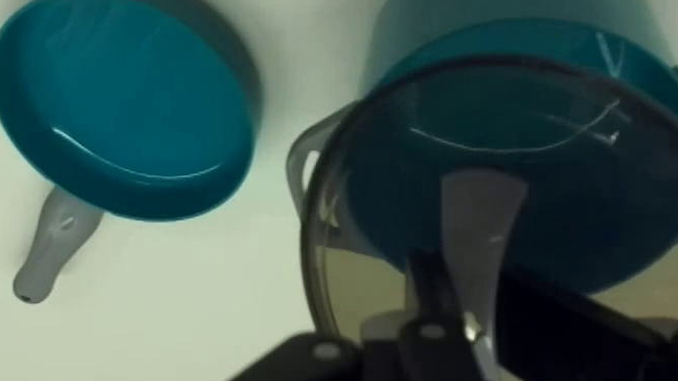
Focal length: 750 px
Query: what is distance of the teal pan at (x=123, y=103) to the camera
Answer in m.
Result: roughly 0.335 m
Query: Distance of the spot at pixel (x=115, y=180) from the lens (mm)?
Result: roughly 354 mm
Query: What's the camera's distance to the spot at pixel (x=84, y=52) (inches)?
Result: roughly 12.6 in
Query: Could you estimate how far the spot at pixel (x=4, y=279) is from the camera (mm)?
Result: roughly 422 mm
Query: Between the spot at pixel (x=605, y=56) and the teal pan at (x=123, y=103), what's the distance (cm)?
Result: roughly 21.2 cm
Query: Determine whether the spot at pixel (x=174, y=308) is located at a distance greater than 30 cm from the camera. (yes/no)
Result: yes
